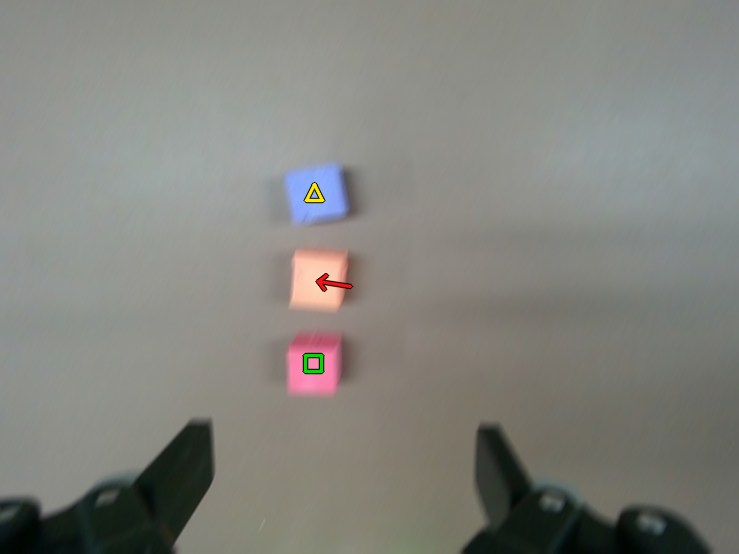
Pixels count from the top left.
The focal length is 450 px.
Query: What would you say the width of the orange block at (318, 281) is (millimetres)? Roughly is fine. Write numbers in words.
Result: Sixty-five millimetres
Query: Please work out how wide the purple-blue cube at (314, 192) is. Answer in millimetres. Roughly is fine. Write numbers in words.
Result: Sixty-five millimetres
